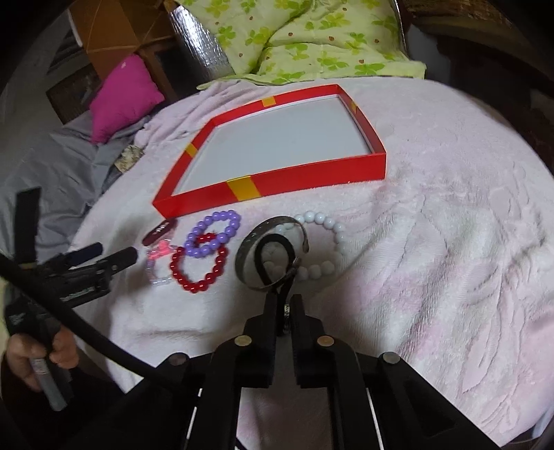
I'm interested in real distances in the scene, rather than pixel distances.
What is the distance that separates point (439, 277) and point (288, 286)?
11.0 centimetres

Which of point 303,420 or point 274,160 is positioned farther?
point 274,160

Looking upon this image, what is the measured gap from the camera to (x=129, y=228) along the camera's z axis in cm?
28.4

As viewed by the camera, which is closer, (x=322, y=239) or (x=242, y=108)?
(x=322, y=239)

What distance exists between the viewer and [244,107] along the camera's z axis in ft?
1.172

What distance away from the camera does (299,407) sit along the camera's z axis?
105mm

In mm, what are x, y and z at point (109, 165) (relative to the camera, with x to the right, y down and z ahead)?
(-607, -280, 536)

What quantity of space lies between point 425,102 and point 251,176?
379 millimetres

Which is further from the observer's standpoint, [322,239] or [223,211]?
[223,211]

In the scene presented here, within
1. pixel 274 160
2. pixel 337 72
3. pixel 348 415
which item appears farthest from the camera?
pixel 337 72

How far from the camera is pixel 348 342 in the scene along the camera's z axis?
11.7 cm

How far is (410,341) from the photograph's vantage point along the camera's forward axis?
104 mm

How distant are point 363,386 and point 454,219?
0.165 m

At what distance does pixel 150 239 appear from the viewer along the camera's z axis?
9.05 inches

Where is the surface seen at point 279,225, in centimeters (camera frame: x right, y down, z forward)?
(-0.1, -1.6, 18.2)

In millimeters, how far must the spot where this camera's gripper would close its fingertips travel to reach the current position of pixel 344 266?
52

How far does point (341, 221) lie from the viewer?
16.9cm

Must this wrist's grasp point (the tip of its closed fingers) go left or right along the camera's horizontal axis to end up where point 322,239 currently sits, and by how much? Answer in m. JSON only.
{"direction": "right", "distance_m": 0.031}

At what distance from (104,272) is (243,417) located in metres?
0.156

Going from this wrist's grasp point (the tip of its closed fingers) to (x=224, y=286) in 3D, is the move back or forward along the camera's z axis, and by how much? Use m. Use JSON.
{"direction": "forward", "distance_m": 0.040}

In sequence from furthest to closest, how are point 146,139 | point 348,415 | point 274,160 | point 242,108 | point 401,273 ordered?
1. point 146,139
2. point 242,108
3. point 274,160
4. point 401,273
5. point 348,415

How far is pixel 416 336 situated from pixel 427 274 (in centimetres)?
4.4

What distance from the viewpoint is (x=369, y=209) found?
6.60 inches

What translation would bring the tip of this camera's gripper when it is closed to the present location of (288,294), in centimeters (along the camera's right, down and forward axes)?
(0.4, -0.1, 1.7)

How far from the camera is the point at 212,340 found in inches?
5.66

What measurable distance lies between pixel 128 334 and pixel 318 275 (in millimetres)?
207

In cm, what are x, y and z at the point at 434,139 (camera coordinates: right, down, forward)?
(20.5, -13.9, 20.3)
